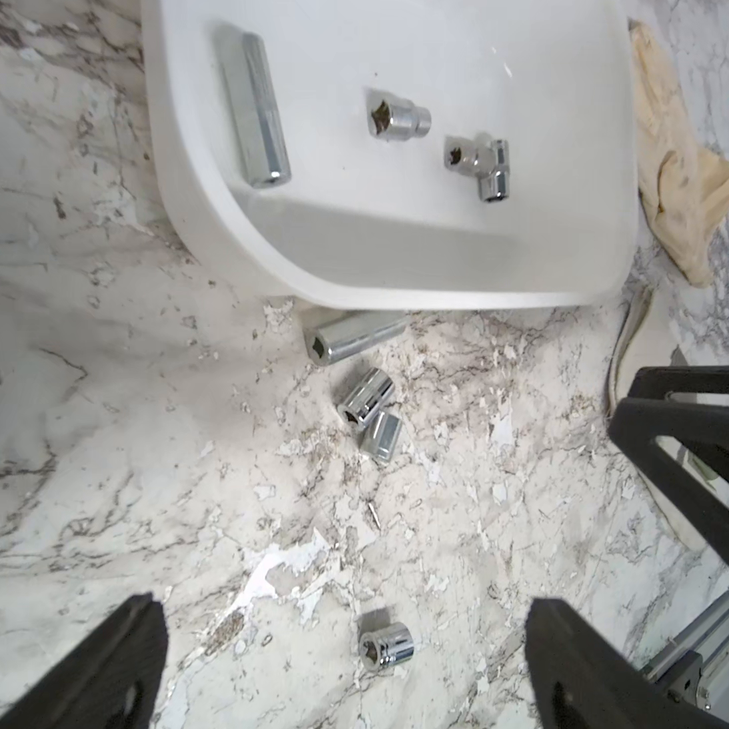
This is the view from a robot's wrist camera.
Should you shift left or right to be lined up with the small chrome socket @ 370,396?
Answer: With the gripper as reference, the small chrome socket @ 370,396 sits to the right.
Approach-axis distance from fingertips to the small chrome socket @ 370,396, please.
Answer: The gripper's remaining advance to be level with the small chrome socket @ 370,396 is 0.113 m.
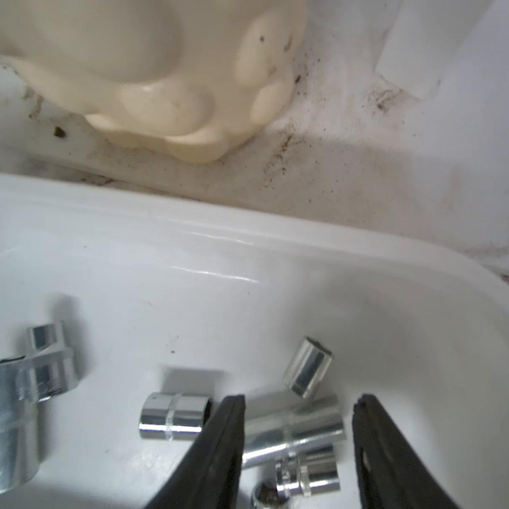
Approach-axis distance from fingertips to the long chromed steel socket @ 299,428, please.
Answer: The gripper's remaining advance to be level with the long chromed steel socket @ 299,428 is 0.013 m.
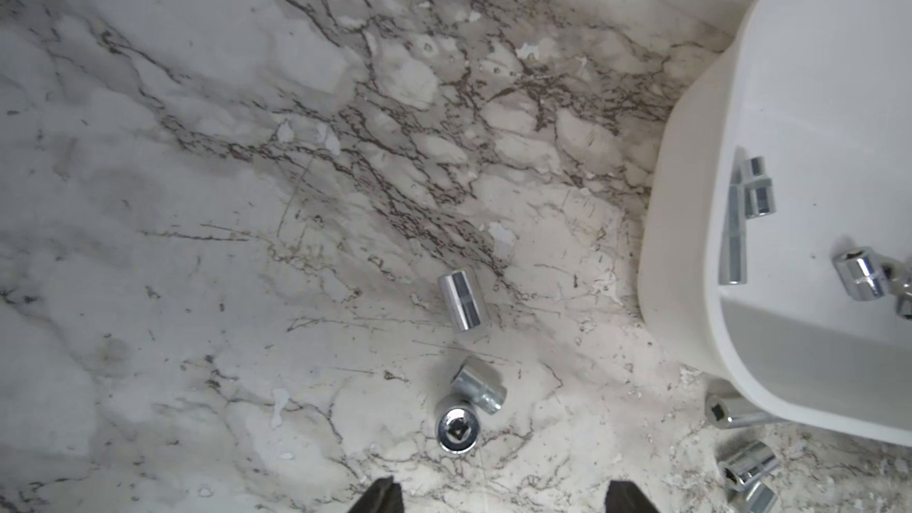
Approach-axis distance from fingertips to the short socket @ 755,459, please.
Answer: The gripper's remaining advance to be level with the short socket @ 755,459 is 0.068 m.
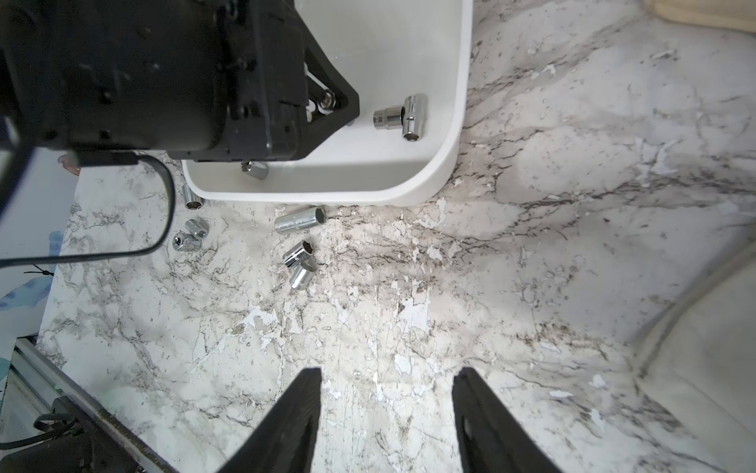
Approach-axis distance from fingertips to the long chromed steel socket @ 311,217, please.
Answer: The gripper's remaining advance to be level with the long chromed steel socket @ 311,217 is 0.156 m.
